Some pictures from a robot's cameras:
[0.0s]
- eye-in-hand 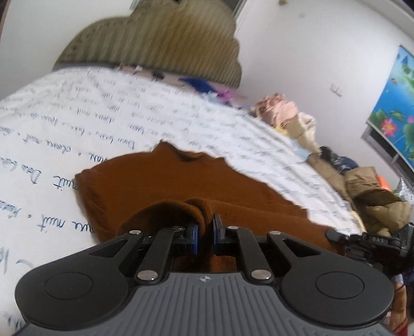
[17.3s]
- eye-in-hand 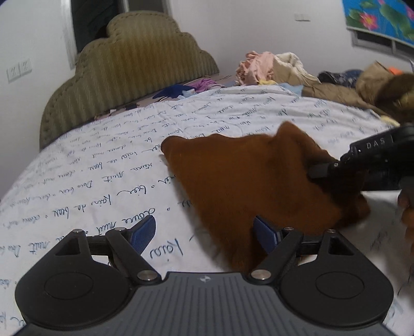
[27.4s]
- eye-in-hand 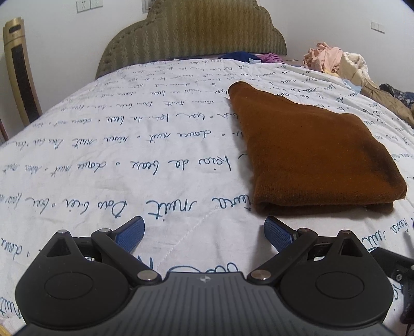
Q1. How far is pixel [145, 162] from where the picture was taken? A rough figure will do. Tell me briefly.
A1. In camera coordinates, pixel [145, 162] has a depth of 9 inches.

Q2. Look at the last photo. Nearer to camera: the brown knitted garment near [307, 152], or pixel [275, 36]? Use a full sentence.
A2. Of the brown knitted garment near [307, 152] and pixel [275, 36], the one in front from the camera's view is the brown knitted garment near [307, 152].

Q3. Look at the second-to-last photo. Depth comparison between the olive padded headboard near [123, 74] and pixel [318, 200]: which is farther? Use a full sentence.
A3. Depth comparison of the olive padded headboard near [123, 74] and pixel [318, 200]: the farther is the olive padded headboard near [123, 74].

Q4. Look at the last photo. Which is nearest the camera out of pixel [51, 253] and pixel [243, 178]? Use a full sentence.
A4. Out of pixel [51, 253] and pixel [243, 178], closest to the camera is pixel [51, 253].

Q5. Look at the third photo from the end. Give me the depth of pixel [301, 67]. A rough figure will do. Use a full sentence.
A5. From where the picture was taken, pixel [301, 67] is about 75 inches away.

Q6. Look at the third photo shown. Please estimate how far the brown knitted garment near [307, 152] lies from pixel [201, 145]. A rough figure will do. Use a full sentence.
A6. The distance from the brown knitted garment near [307, 152] to pixel [201, 145] is 5 inches.

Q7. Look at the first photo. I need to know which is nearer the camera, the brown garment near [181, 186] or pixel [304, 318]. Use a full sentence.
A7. Looking at the brown garment near [181, 186] and pixel [304, 318], the camera sits closer to pixel [304, 318].

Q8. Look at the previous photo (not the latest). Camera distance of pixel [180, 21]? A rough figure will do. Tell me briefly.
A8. Along the camera's viewing axis, pixel [180, 21] is 62 inches out.

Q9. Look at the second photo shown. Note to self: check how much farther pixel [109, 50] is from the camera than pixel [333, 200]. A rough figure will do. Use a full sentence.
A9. With pixel [333, 200] set to zero depth, pixel [109, 50] sits at 35 inches.

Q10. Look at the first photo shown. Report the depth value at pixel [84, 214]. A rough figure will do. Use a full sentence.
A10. The estimated depth of pixel [84, 214] from the camera is 8 inches.

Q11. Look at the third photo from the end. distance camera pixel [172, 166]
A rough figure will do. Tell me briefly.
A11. The distance from the camera to pixel [172, 166] is 14 inches.

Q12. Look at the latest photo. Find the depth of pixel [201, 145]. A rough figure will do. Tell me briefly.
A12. Pixel [201, 145] is at a depth of 10 inches.

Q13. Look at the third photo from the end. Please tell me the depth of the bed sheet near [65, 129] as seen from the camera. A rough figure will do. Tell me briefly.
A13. The depth of the bed sheet near [65, 129] is 11 inches.

